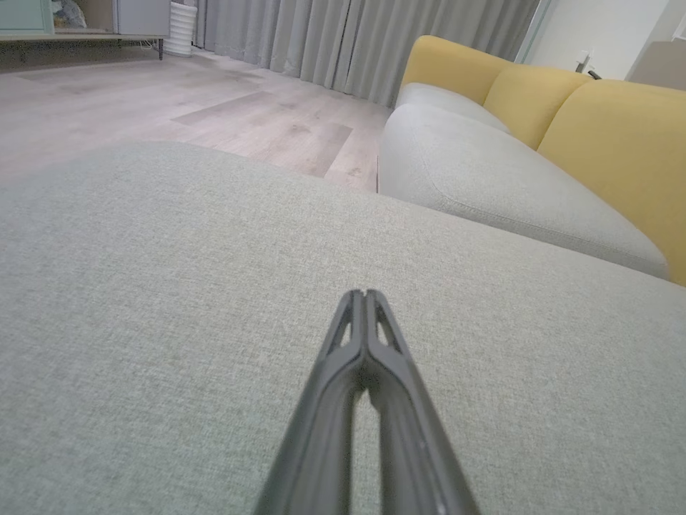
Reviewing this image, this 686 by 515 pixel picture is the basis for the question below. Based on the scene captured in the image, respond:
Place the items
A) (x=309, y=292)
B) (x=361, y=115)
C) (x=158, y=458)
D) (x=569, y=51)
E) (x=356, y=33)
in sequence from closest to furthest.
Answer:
(x=158, y=458) → (x=309, y=292) → (x=569, y=51) → (x=361, y=115) → (x=356, y=33)

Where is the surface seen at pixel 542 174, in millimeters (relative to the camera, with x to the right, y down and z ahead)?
(489, -203, 831)

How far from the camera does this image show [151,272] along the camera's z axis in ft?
0.695

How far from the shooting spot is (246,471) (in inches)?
5.22

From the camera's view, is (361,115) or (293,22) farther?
(293,22)

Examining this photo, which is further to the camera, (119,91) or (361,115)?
(361,115)

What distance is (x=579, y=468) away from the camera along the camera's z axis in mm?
161

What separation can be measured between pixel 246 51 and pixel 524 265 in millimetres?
3851

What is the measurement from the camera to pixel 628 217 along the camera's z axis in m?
0.883

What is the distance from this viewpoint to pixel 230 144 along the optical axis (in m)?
1.497

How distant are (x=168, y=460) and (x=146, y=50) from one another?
3.330 metres

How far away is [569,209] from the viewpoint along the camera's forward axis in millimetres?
668

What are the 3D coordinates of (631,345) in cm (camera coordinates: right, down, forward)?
(23.0, 7.0, 25.7)

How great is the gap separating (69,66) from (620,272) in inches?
99.00

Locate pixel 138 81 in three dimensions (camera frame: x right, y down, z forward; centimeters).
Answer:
(-110.8, -95.5, 195.2)

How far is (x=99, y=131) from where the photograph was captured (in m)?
1.296

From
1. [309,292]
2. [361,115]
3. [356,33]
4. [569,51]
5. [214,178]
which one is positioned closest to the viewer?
[309,292]

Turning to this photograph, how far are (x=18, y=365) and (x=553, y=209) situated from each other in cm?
75.3

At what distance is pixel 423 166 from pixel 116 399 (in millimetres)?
718

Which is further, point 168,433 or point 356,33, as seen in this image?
point 356,33

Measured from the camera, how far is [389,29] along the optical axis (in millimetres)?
3194

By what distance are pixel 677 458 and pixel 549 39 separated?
3146 millimetres

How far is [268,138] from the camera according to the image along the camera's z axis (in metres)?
1.705
